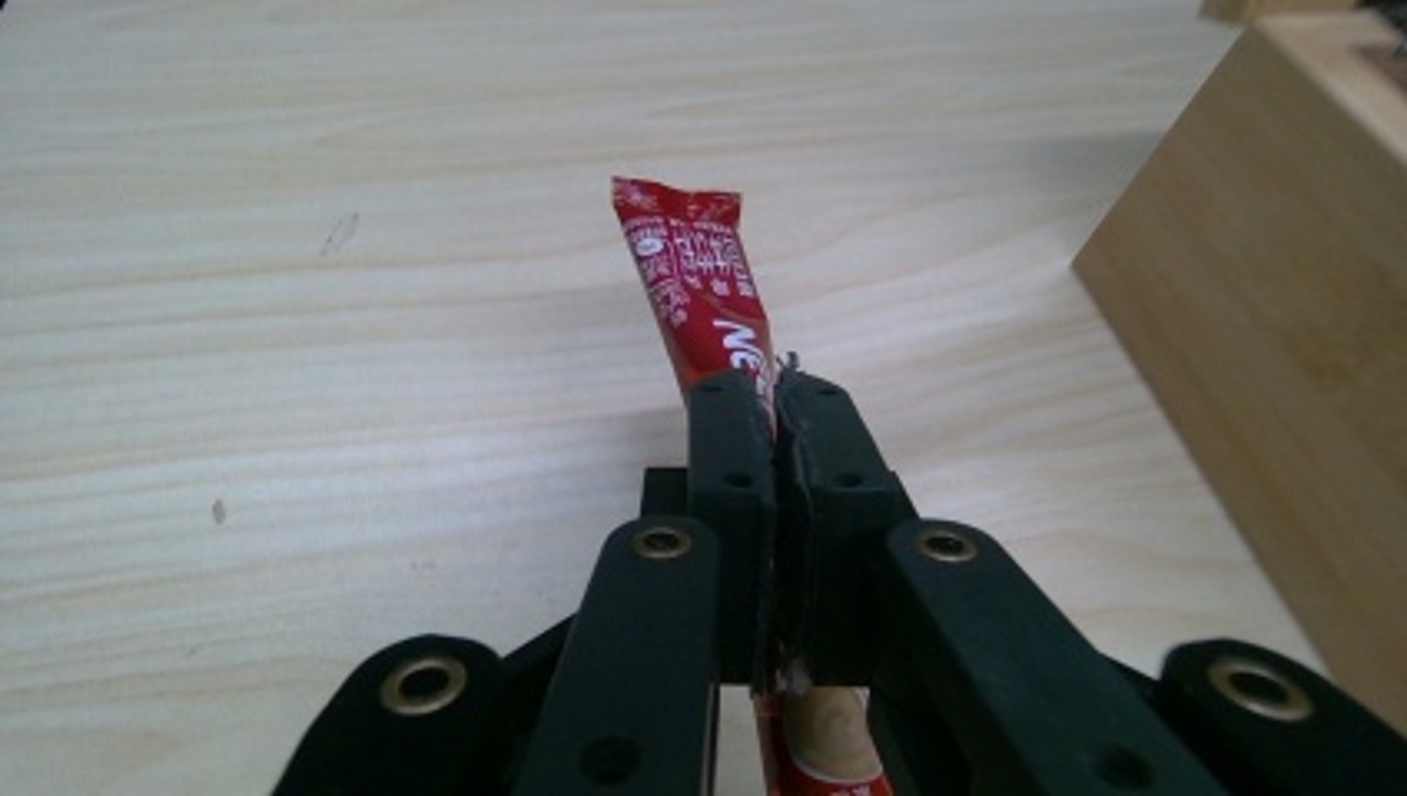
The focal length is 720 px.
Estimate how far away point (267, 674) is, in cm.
13.4
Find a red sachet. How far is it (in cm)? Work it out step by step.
Location: (705, 296)
Opposite edges: (649, 298), (746, 275)
Size in the image = √((746 − 649)² + (298 − 275)²) = 100 px
Physical size ≈ 1.7 cm
Distance from the camera = focal length × physical size / size in the image = 720 × 1.7 / 100 = 12.2 cm
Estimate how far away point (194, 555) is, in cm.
14.5
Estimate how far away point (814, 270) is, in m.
0.199
